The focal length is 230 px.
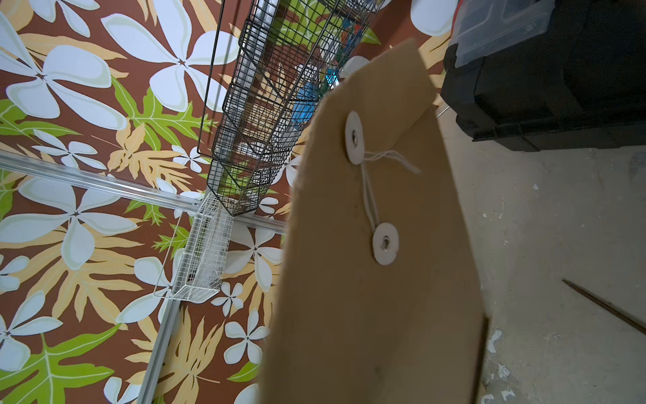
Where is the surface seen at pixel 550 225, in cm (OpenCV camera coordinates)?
(29.3, 2.9, 29.0)

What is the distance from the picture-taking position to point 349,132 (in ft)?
0.339

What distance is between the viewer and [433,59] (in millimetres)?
444

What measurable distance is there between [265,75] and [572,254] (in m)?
0.536

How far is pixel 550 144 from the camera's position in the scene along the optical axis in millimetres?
283

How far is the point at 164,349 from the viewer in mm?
574

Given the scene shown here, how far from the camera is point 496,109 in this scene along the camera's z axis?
0.823ft

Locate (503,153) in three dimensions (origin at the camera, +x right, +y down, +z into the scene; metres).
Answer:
(0.289, -0.071, 0.360)

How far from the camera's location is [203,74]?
1.464 ft

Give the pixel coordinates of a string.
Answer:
(370, 199)

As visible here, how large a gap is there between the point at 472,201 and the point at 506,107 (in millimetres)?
179

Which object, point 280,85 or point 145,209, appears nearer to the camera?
point 280,85

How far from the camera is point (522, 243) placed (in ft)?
1.013

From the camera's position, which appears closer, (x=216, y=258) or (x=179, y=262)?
(x=216, y=258)

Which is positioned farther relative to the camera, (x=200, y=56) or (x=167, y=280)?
(x=167, y=280)

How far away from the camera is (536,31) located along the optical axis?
0.191 meters

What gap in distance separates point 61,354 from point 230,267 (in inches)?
15.58

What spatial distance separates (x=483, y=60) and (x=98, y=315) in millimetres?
875
